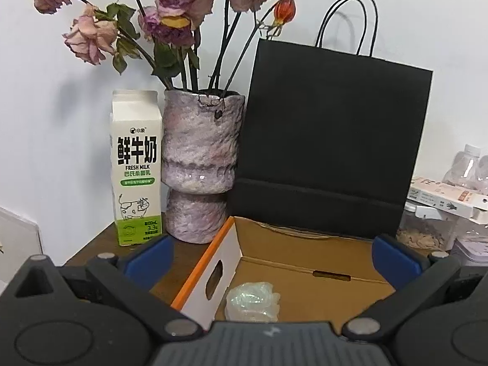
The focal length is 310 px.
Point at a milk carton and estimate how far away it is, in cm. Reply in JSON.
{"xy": [136, 115], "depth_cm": 41.1}
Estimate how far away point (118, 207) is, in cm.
42.1
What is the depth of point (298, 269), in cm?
45.6
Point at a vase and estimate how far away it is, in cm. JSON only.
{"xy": [202, 125], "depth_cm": 43.0}
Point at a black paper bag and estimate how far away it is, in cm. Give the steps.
Pixel: (334, 125)
Edge pixels: (312, 230), (346, 53)
Apparent size = sqrt((346 - 312)^2 + (230 - 53)^2) = 180 px
True size: about 26.2 cm
Distance from the camera = focal length * true size / apparent size = 310 * 26.2 / 180 = 45.1 cm
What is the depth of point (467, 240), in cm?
48.2
